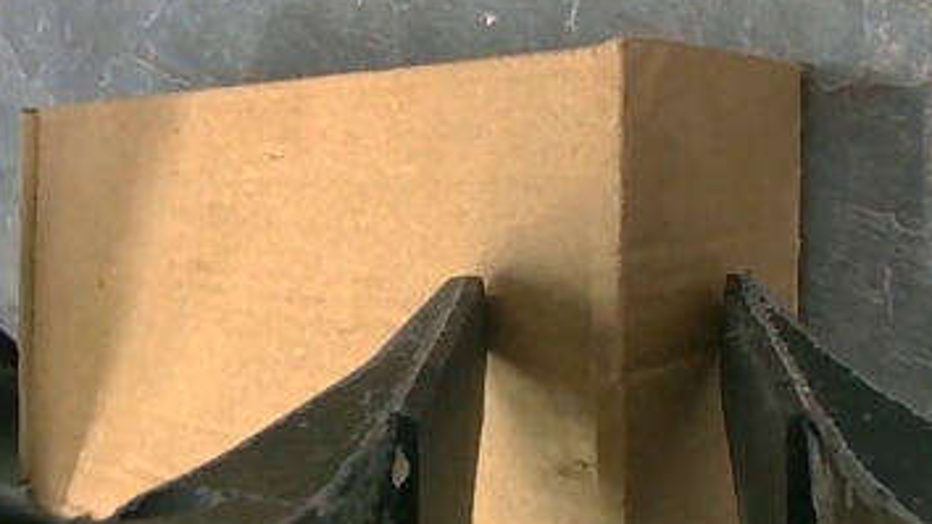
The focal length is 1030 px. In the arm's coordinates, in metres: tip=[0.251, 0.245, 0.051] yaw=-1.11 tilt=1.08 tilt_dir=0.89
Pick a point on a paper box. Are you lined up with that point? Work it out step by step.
Paper box: pixel (233, 243)
Where the gripper would land, going straight down: (601, 306)
Error right in the image ≈ -0.078 m
Error up in the image ≈ 0.009 m
Image right, in the arm's axes = (cos(yaw), sin(yaw)) = (cos(-1.11), sin(-1.11)) = (0.445, -0.896)
Image up, in the arm's axes = (-sin(yaw), cos(yaw)) = (0.896, 0.445)
Move = error right × image right + error up × image up = -0.078 × (0.445, -0.896) + 0.009 × (0.896, 0.445) = (-0.027, 0.074) m
Goal = tip + move = (0.251, 0.245) + (-0.027, 0.074) = (0.224, 0.319) m
Length of the move = √((-0.027)² + 0.074²) = 0.079 m
Lined up (within 0.02 m)? 0.079 ≥ 0.02, so no
